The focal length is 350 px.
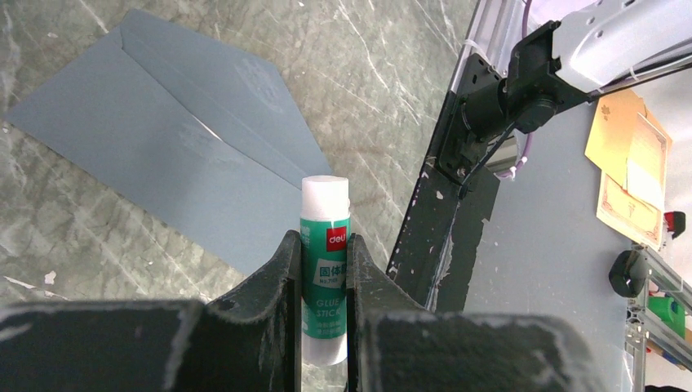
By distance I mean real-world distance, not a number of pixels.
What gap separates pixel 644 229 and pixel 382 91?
0.611m

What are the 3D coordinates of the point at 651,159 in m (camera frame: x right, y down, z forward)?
(0.622, -0.078, 0.707)

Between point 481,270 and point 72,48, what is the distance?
1.531 ft

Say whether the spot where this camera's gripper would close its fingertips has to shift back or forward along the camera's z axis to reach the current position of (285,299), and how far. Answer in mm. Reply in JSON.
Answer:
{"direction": "back", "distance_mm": 66}

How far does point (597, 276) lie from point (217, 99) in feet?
2.108

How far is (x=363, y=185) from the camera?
37.9cm

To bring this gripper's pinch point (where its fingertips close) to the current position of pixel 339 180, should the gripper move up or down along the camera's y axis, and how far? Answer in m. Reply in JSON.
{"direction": "up", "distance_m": 0.024}

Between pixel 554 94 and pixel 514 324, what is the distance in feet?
1.303

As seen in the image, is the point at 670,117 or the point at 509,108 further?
the point at 670,117

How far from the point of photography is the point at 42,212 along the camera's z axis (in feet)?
0.791

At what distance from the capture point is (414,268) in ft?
1.293

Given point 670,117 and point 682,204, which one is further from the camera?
point 682,204

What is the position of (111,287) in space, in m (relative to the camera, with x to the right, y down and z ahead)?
(-0.170, 0.065, 0.254)

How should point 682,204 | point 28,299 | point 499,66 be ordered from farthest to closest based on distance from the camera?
point 682,204
point 499,66
point 28,299

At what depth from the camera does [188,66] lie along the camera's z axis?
306 mm

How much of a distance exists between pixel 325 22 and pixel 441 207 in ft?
0.826

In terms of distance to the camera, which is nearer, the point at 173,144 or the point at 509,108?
the point at 173,144

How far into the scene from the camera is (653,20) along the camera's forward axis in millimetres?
278

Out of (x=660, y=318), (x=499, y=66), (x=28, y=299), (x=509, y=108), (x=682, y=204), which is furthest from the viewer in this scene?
(x=682, y=204)

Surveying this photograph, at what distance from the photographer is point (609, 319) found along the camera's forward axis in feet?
1.914

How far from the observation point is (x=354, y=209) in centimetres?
36.9

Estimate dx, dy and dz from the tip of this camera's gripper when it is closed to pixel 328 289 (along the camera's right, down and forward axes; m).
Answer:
(0.002, 0.005, -0.062)

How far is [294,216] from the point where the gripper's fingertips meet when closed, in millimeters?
189

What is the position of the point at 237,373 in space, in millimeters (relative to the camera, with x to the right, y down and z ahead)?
(-11, 18, 37)

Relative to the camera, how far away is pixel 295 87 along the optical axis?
1.171 feet

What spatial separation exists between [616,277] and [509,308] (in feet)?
0.917

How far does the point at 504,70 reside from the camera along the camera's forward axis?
1.788ft
